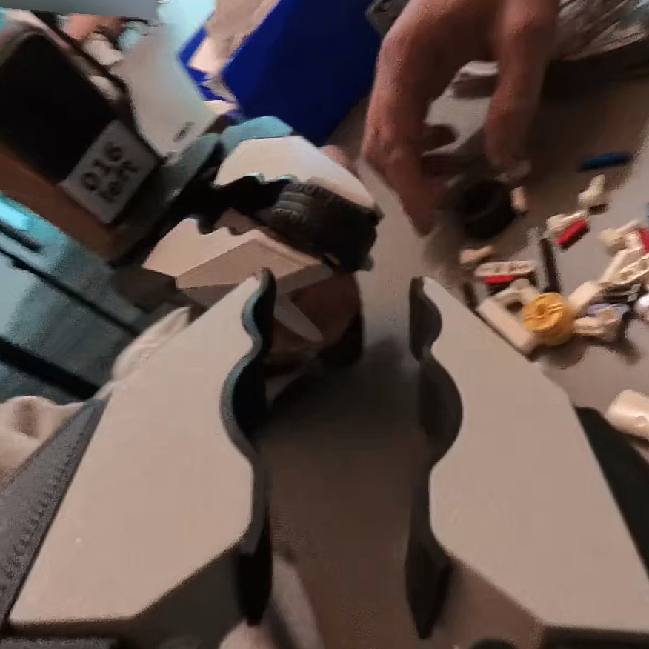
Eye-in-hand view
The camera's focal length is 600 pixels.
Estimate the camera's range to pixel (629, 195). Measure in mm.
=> The camera is 260mm from pixel (629, 195).
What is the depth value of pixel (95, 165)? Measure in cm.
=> 26.8cm or so.
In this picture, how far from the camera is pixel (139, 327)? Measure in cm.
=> Around 262.0cm.
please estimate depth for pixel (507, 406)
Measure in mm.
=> It's about 91mm away.
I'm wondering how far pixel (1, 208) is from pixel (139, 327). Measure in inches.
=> That's roughly 129.5in.
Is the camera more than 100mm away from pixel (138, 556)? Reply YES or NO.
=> NO
